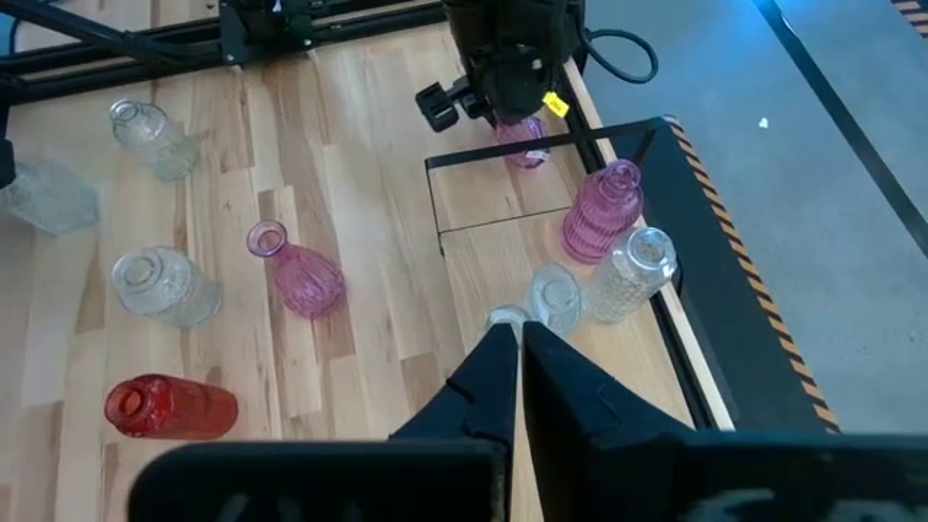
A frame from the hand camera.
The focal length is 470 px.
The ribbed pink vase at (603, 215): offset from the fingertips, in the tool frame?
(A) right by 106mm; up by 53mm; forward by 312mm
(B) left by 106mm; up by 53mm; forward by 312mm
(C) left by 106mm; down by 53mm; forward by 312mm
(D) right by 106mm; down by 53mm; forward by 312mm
D
